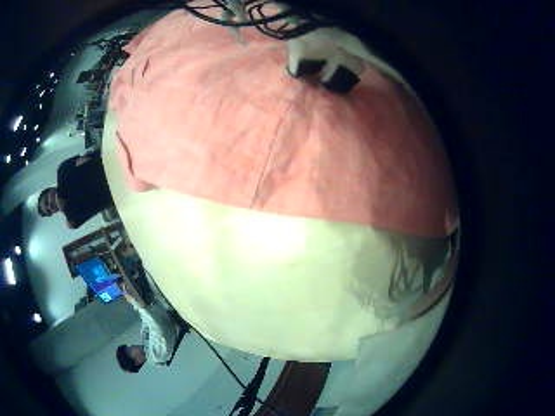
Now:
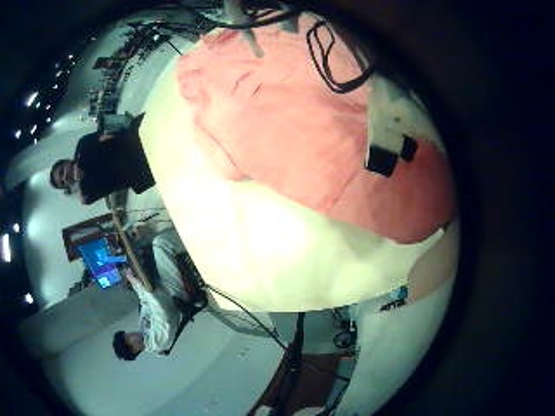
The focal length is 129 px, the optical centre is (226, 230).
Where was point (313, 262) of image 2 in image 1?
[262, 324]
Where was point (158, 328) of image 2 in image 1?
[155, 342]
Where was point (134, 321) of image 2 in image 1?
[136, 333]
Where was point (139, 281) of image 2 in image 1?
[132, 297]
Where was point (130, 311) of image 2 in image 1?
[133, 323]
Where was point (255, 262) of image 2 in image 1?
[204, 307]
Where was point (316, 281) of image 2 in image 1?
[272, 340]
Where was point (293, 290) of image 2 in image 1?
[250, 340]
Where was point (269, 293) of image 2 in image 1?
[228, 336]
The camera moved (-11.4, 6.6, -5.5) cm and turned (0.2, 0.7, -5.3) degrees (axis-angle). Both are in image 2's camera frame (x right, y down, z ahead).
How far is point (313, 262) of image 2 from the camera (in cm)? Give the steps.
In image 1: (262, 324)
Lens distortion: too large to triangulate
Estimated depth ≈ 19.0 cm
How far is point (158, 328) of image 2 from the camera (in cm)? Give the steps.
In image 1: (155, 342)
Lens distortion: too large to triangulate
Estimated depth ≈ 72.1 cm
